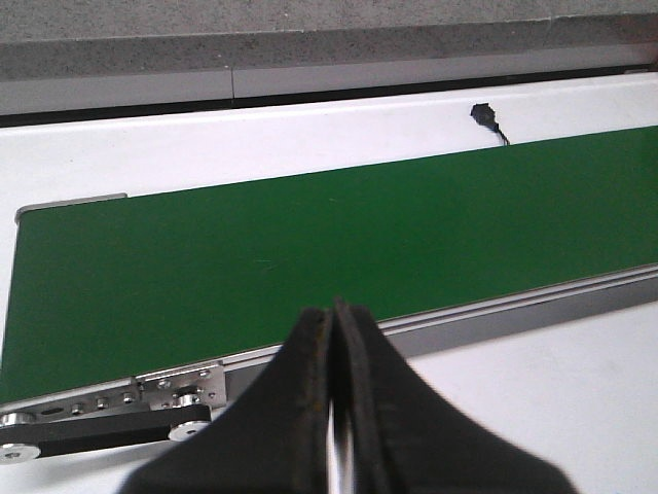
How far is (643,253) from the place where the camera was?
0.400 metres

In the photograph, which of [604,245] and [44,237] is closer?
[44,237]

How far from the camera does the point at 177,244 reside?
0.372 meters

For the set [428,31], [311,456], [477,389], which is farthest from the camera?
[428,31]

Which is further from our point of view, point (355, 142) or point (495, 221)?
point (355, 142)

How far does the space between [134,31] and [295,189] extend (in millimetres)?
238

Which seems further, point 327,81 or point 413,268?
point 327,81

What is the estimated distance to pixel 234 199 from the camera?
0.404m

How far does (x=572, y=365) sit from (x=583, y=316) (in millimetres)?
48

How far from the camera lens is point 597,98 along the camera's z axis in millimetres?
655

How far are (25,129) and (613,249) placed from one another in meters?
0.569

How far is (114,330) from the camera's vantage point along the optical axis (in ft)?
1.068

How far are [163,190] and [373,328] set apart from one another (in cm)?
42.9

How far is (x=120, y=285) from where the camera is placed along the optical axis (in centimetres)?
34.7

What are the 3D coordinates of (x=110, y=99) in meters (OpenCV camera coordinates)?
(-0.234, -0.133, 0.542)

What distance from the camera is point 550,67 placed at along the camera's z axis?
65.6cm

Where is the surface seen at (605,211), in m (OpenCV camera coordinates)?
(0.231, -0.011, 0.426)

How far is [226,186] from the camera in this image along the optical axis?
41.1 centimetres

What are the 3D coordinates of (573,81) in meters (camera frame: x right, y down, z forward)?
(0.323, -0.189, 0.675)

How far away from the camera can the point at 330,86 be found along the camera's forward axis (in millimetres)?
598

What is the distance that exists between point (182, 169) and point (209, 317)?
224mm

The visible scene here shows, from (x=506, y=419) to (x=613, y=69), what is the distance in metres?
0.534

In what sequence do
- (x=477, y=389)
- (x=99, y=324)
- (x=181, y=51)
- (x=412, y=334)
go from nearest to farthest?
(x=99, y=324), (x=412, y=334), (x=477, y=389), (x=181, y=51)
